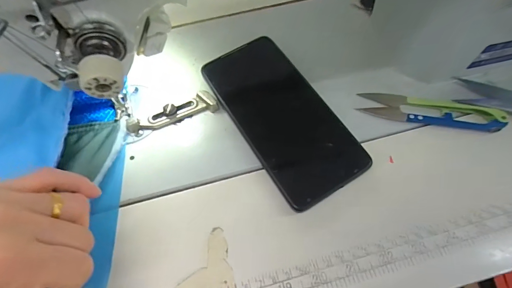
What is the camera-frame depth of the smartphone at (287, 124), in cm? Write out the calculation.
Edges: (239, 46), (337, 190)
Actual span parallel to the image plane ≈ 15.3 cm
Span in pixels = √((337 - 239)² + (190 - 46)²) = 174 px
Focal length ≈ 300 px
Distance from the camera = focal length · actual span / span in pixels = 300 · 15.3 / 174 = 26.4 cm
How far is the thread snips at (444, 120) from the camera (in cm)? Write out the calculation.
Edges: (356, 108), (505, 126)
Actual span parallel to the image plane ≈ 13.1 cm
Span in pixels = √((505 - 356)² + (126 - 108)²) = 150 px
Distance from the camera = focal length · actual span / span in pixels = 300 · 13.1 / 150 = 26.2 cm
